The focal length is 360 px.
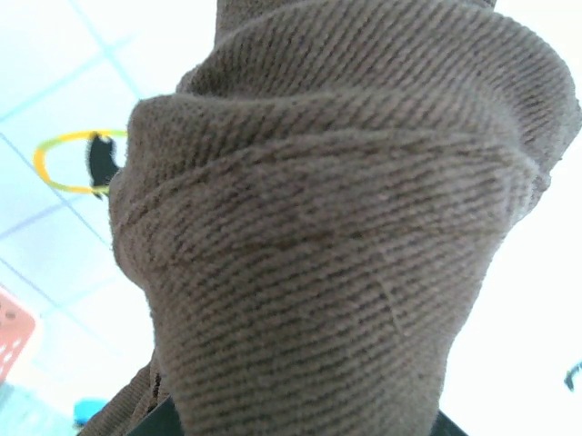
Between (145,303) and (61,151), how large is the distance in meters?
0.153

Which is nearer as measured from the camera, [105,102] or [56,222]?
[105,102]

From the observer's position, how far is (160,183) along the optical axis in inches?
2.39

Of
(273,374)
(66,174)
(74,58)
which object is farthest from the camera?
(66,174)

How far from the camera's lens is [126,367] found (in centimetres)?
37.1

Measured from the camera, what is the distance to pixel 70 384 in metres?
0.373

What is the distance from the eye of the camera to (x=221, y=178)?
5.5 cm

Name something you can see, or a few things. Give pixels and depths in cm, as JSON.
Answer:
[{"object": "pants", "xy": [336, 255], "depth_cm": 5.2}]

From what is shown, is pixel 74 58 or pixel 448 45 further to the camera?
pixel 74 58

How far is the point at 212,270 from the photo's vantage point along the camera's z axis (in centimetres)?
5.6

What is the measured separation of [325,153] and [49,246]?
317 mm

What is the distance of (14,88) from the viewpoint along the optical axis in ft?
0.768

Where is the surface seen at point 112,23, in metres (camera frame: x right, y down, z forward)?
(-0.113, -0.126, 0.223)

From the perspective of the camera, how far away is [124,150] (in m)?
0.264

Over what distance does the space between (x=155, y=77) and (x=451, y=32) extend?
0.755ft

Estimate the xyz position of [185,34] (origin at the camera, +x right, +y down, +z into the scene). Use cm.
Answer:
(-6.8, -12.3, 23.2)

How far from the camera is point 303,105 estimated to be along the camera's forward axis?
5.4 cm

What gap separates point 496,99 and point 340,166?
0.104 ft
